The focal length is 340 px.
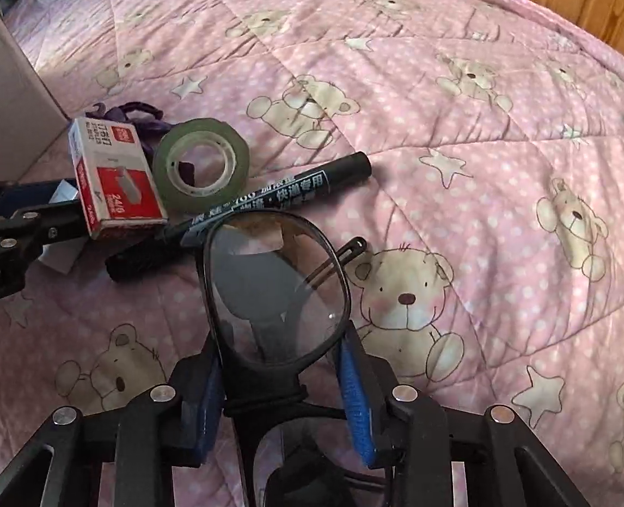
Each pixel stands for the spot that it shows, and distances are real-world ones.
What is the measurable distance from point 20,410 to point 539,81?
420 mm

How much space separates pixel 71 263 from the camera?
144mm

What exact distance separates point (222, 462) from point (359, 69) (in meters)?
0.235

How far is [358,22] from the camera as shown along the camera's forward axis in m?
0.232

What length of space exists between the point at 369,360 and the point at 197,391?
0.168 feet

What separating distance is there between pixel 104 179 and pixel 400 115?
16.1 cm

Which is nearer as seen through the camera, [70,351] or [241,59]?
[70,351]

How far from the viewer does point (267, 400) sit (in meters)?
0.101

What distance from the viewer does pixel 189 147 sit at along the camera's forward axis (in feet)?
0.505

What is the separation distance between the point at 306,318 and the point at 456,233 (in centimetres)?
8.3

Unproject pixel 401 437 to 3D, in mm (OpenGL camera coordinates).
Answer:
(22, -44, -70)

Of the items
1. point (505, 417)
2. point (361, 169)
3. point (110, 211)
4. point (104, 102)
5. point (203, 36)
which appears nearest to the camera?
point (505, 417)

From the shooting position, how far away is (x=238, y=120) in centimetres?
18.3

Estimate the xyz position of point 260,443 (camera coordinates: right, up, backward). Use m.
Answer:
(-0.016, -0.063, -0.097)

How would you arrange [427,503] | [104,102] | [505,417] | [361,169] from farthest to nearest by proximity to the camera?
1. [104,102]
2. [361,169]
3. [505,417]
4. [427,503]

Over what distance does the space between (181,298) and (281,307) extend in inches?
2.07

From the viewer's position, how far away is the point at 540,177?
0.161 metres

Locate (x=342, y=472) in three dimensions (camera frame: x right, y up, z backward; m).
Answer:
(0.012, -0.072, -0.094)

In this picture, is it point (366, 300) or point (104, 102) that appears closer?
point (366, 300)

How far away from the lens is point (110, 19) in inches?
11.16

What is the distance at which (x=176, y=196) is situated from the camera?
15.0 centimetres

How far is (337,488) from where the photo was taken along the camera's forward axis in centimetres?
9.0

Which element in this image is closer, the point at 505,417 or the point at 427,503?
the point at 427,503
